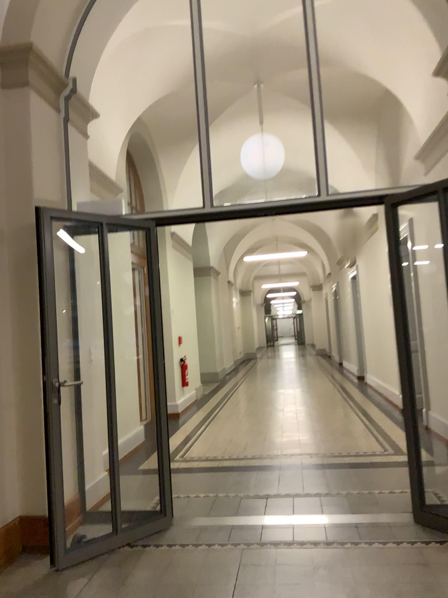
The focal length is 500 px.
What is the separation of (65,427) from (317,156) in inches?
101

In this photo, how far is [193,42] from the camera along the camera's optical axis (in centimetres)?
367

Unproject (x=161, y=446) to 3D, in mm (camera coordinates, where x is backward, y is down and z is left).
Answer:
(-3293, 1020, 412)

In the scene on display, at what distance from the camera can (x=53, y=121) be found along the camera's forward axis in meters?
3.63

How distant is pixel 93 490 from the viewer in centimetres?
382

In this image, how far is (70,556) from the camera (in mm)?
2873

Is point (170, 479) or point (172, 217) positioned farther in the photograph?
point (170, 479)

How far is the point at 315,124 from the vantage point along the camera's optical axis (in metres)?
3.53

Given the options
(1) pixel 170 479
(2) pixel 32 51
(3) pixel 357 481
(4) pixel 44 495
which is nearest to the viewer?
(4) pixel 44 495

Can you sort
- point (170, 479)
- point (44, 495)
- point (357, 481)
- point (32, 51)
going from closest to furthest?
1. point (44, 495)
2. point (32, 51)
3. point (357, 481)
4. point (170, 479)

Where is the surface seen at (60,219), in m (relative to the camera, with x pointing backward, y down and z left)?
(-3.11, -0.46, 1.02)

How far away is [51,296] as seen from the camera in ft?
9.78

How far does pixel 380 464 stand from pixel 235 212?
102 inches

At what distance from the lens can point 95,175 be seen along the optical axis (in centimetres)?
387

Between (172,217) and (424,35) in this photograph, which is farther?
(424,35)

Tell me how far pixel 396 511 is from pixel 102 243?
2.65 meters

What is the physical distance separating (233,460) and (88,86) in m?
3.60

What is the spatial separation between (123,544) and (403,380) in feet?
6.74

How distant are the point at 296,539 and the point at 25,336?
213 centimetres

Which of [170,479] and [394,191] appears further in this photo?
[170,479]

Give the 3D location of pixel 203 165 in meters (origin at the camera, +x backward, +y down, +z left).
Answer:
(-3.61, -0.92, 0.15)

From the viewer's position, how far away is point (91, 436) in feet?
12.9

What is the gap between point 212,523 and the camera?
3318 mm
